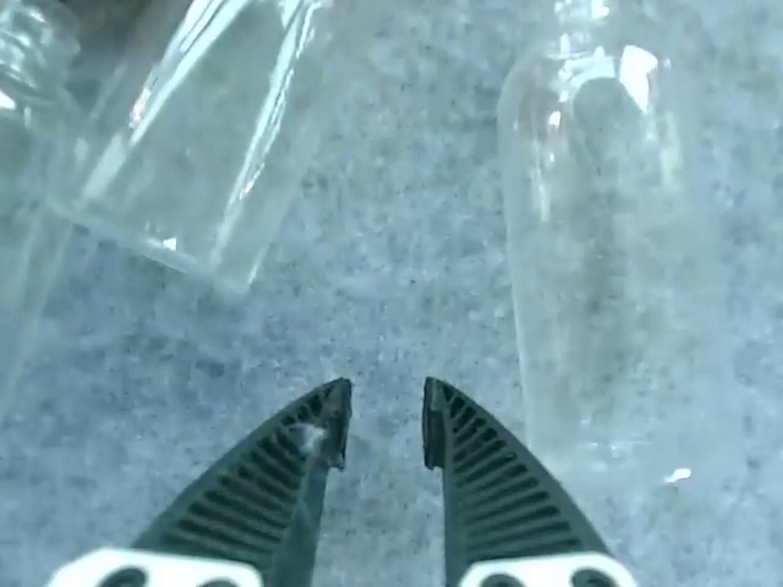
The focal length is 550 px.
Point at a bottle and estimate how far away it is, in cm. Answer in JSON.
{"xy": [208, 119], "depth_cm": 13.8}
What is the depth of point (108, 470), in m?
0.127
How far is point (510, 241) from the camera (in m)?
0.140
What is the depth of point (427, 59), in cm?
14.4
